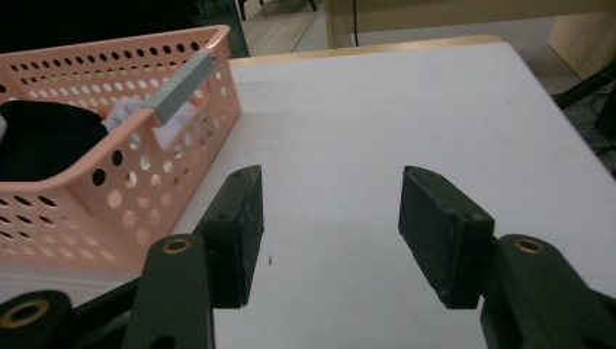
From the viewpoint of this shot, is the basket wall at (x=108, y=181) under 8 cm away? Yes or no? No
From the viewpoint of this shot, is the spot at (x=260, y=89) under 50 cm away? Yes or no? Yes
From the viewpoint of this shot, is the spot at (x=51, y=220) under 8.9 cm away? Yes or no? No
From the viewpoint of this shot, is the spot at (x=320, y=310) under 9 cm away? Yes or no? No
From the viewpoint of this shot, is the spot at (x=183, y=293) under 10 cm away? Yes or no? Yes
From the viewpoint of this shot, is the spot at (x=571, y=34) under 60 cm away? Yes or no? No
